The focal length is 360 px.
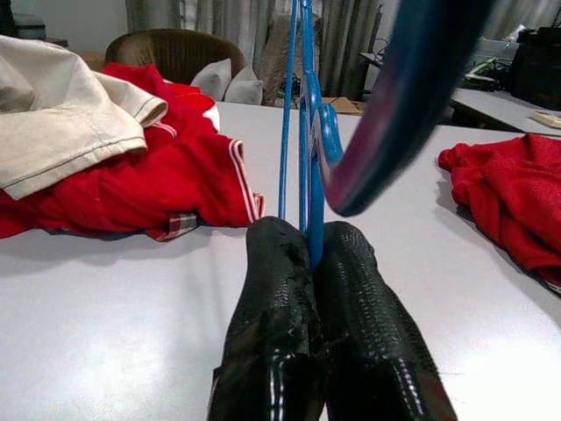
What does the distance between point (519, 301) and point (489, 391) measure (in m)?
0.11

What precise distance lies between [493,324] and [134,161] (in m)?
0.33

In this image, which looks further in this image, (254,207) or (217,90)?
(217,90)

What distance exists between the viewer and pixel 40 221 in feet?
0.95

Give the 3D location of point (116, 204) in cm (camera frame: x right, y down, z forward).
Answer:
(-13.1, -0.2, 27.9)

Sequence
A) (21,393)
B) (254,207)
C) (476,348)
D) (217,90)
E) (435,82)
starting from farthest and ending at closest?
1. (217,90)
2. (254,207)
3. (476,348)
4. (21,393)
5. (435,82)

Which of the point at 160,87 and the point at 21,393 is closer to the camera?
the point at 21,393

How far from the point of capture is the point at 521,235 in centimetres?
34.5

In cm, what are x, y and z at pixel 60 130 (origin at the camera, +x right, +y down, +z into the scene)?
(-17.6, -6.1, 28.0)

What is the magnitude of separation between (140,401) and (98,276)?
10.6cm

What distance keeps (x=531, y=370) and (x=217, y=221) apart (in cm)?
25.9

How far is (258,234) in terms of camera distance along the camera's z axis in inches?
3.25

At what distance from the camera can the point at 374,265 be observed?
7.6cm

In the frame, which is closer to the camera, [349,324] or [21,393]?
[349,324]

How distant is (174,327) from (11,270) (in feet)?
0.43

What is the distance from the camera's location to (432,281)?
30.4 cm

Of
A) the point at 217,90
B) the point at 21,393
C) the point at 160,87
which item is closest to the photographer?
the point at 21,393

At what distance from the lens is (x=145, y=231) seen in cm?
30.5

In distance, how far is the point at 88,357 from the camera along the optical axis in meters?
0.20

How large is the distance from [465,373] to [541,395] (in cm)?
4.4

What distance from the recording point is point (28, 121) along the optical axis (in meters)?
0.28

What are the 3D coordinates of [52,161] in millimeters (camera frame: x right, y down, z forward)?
(-175, -34, 268)

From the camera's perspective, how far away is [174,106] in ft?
1.46
